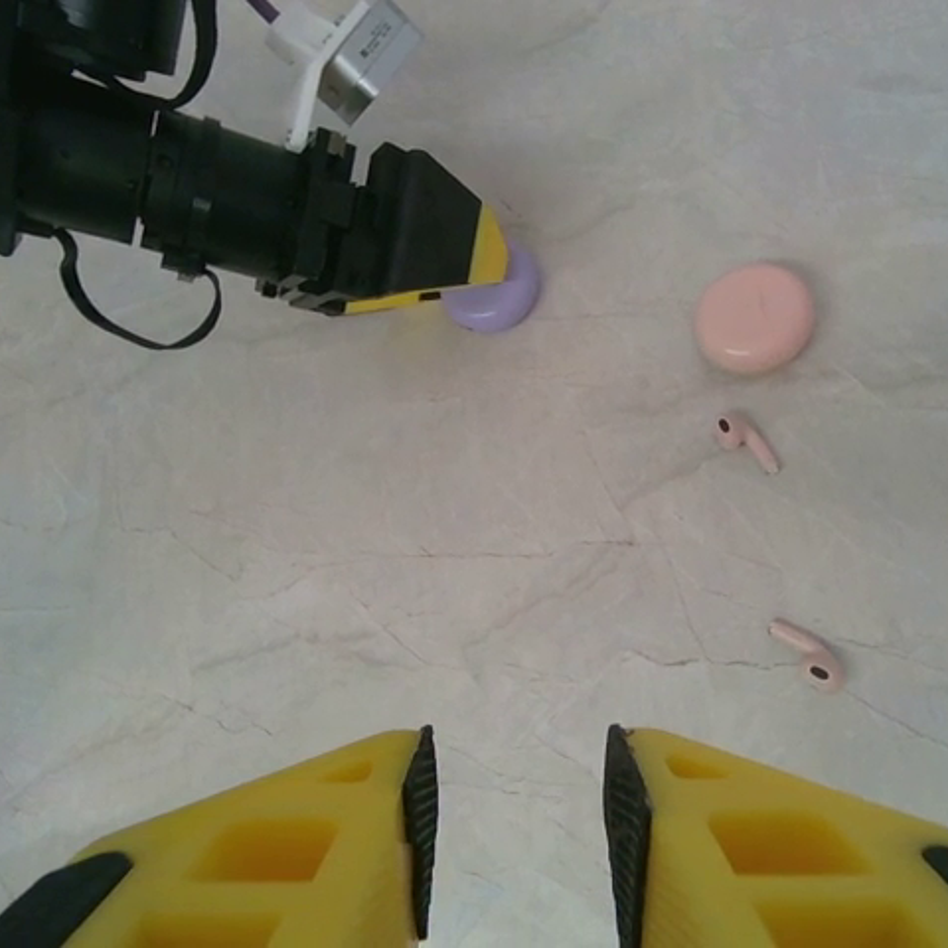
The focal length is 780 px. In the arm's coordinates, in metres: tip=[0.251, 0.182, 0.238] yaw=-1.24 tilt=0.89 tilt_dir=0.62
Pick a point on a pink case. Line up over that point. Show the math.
Pink case: at (755, 318)
Spot straight below the gripper: (718, 779)
Offset right in the picture ≈ 0.037 m
Offset up in the picture ≈ 0.180 m
Picture right, in the arm's axes = (cos(yaw), sin(yaw)) = (cos(-1.24), sin(-1.24)) = (0.325, -0.946)
Picture up, in the arm's axes = (-sin(yaw), cos(yaw)) = (0.946, 0.325)
Move = offset right × picture right + offset up × picture up = 0.037 × (0.325, -0.946) + 0.180 × (0.946, 0.325) = (0.182, 0.023) m
Goal = tip + move = (0.251, 0.182) + (0.182, 0.023) = (0.433, 0.205) m
Distance to move = √(0.182² + 0.023²) = 0.183 m
Lined up before the move (within 0.02 m)? 0.183 ≥ 0.02, so no
